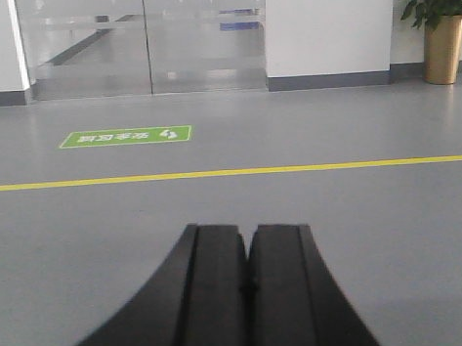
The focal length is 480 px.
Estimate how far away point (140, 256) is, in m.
1.699
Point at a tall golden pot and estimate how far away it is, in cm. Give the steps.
Location: (441, 51)
Edges: (437, 83), (445, 17)
Apparent size = √((445 - 437)² + (83 - 17)²) = 66 px
Real size ≈ 48.9 cm
Distance = focal length × real size / apparent size = 480 × 48.9 / 66 = 355.6 cm
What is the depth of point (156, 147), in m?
2.678
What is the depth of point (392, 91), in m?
3.492
